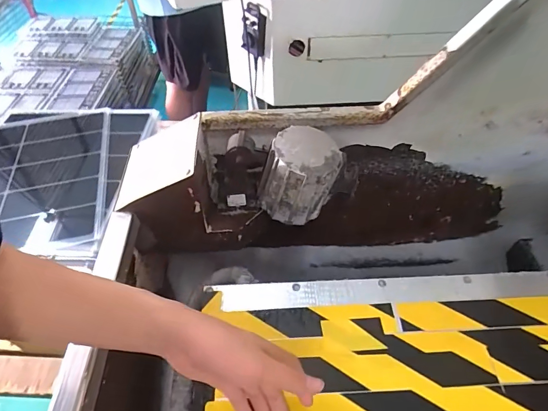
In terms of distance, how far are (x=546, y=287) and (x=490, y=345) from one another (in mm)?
124

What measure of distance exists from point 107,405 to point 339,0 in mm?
996

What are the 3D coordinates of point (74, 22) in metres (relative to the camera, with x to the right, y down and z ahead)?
(-1.119, -1.031, 2.020)

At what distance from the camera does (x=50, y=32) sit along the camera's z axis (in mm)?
2007

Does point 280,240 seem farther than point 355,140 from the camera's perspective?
Yes

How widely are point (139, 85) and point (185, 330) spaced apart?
7.867ft

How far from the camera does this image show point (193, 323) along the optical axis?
0.318 meters

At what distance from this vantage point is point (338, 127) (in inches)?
21.81

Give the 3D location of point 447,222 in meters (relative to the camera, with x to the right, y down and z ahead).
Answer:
(0.361, 0.035, 0.748)

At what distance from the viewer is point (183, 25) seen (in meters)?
1.359

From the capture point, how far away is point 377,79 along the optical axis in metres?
1.128

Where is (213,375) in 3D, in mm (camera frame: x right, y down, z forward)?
(-53, 151, 319)

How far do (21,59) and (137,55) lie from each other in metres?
0.601

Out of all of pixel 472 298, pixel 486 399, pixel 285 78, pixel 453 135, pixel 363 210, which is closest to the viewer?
pixel 486 399

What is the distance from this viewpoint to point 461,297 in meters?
0.470

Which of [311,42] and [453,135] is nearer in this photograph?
[453,135]

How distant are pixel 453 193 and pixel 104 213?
0.608 m

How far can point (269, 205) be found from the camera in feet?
1.800

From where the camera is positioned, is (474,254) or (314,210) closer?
(314,210)

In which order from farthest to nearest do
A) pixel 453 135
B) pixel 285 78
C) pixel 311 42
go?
pixel 285 78
pixel 311 42
pixel 453 135

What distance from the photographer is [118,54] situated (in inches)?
76.97

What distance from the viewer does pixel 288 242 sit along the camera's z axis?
2.576 feet

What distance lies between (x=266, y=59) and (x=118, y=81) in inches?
41.58
